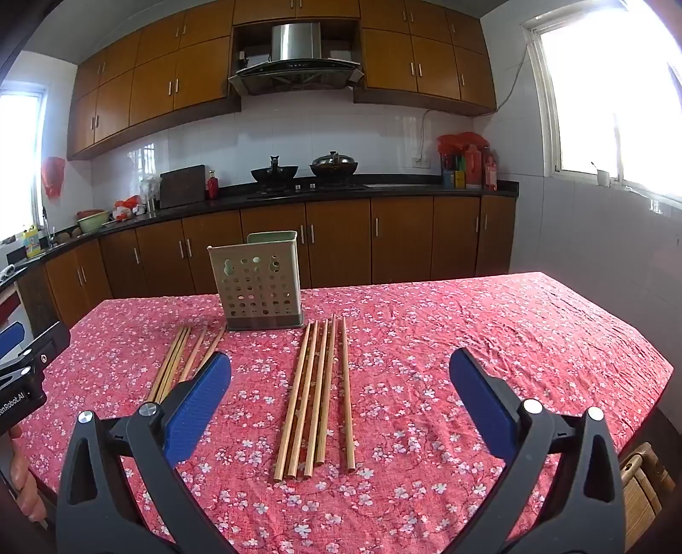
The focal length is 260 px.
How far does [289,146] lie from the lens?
1.800 metres

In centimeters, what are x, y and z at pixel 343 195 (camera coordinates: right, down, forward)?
(1.9, -46.2, 145.2)

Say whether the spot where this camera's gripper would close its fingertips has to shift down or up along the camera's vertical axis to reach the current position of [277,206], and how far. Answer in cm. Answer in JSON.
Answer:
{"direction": "up", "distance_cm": 43.5}

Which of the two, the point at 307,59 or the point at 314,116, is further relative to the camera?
the point at 314,116

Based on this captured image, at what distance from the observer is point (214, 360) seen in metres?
0.097

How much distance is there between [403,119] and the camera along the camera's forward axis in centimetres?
183.9

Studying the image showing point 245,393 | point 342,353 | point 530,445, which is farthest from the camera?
point 342,353

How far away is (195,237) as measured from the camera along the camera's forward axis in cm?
138.6

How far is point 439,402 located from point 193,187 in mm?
2103

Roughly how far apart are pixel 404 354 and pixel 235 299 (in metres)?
0.261

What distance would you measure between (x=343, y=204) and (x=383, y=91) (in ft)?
2.958

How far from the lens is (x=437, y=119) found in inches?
73.43

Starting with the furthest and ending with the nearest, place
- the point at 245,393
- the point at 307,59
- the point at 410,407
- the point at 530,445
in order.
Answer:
1. the point at 307,59
2. the point at 245,393
3. the point at 410,407
4. the point at 530,445

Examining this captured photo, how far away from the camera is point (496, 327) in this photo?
1.228 ft

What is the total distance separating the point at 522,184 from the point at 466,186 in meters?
0.463

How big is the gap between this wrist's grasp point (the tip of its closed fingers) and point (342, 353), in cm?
22.6

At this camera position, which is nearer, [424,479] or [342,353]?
[424,479]

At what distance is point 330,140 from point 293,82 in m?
0.556

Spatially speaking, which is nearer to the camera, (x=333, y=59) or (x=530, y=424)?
(x=530, y=424)

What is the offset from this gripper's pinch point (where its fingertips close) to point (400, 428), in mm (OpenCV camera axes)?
(57, 112, 93)

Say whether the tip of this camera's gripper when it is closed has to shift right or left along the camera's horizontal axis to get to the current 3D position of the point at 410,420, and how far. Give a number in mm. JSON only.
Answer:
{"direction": "right", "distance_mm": 69}

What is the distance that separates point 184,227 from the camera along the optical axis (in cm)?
135.4

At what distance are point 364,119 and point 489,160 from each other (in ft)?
3.334

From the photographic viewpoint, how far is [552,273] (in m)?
1.343

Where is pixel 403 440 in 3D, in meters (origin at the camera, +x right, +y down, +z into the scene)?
(0.059, 0.154, 0.208)

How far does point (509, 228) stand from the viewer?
168.0 cm

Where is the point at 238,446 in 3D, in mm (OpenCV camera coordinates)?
(-98, 163, 202)
